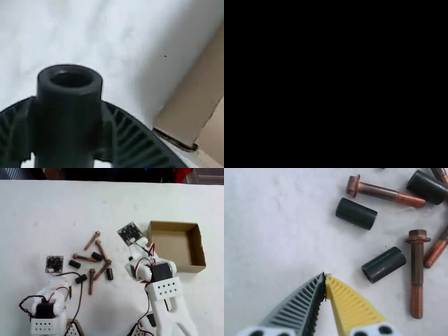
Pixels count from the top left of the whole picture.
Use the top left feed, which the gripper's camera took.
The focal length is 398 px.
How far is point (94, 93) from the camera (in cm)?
11.6
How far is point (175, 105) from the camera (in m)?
0.214
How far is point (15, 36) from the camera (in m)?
0.218
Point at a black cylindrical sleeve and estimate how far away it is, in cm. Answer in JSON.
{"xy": [68, 141], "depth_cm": 11.7}
